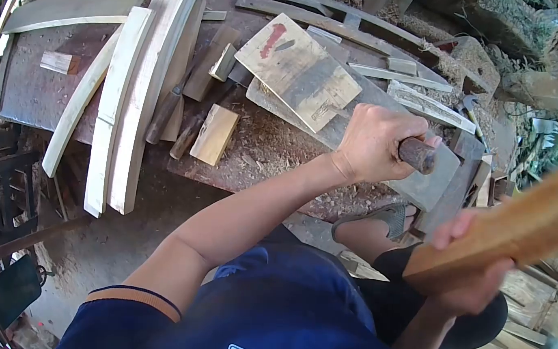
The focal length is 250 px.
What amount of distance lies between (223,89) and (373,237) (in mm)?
472

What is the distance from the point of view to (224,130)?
527mm

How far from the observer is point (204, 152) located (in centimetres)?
54.3

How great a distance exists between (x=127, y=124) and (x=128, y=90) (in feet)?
0.260

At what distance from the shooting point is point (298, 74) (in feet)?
1.295

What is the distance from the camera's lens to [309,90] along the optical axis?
40.1cm

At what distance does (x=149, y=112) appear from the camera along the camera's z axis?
0.502 meters

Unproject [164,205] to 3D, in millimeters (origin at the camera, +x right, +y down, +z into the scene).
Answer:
(-619, 154, 1241)

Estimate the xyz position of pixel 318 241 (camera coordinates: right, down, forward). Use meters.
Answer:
(0.208, 0.351, 1.279)

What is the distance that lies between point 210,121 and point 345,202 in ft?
1.242

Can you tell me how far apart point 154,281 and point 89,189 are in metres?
0.560

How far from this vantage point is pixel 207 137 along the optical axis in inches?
20.90

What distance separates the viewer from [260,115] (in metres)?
0.563

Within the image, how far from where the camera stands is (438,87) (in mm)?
529

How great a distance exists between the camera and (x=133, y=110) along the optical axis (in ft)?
1.563

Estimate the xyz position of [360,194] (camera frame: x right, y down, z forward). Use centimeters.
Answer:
(20.7, 4.9, 61.0)

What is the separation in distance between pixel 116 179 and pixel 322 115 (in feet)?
1.668

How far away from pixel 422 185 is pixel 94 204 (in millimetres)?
825
